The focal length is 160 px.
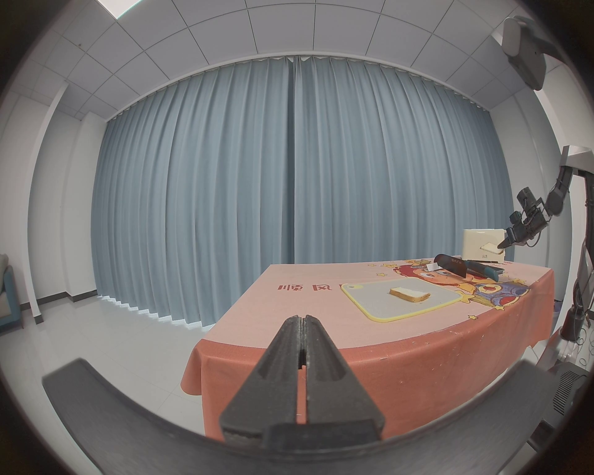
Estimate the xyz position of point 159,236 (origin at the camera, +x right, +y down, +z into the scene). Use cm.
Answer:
(-134.3, -1.4, 128.6)

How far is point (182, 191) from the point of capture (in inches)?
49.59

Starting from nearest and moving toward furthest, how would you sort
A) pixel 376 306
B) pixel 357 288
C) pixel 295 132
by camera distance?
pixel 376 306
pixel 357 288
pixel 295 132

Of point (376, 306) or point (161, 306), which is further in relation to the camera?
point (161, 306)

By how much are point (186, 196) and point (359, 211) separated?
1.503 metres

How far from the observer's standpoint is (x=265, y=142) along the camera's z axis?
1.216m

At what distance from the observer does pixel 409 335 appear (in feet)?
0.595

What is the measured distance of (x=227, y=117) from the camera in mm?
1225

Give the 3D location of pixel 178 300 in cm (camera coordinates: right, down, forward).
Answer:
(-116.8, 62.3, 131.5)

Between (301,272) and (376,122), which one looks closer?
(301,272)

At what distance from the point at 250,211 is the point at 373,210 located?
99.4 centimetres

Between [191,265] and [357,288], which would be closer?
[357,288]

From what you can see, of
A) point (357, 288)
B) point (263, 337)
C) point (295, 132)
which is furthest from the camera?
point (295, 132)

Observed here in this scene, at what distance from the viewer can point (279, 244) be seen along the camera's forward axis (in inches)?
47.52

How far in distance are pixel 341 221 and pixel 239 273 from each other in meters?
0.929

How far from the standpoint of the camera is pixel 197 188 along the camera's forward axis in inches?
49.41

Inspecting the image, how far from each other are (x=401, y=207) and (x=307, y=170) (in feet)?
2.814

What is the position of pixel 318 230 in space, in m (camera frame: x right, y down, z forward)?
(0.163, -0.056, 1.239)

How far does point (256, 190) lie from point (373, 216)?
0.955m

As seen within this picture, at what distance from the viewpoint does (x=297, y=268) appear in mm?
647

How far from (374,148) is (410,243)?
0.881 meters

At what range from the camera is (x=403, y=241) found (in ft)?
4.045

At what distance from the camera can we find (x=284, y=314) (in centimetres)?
27.8
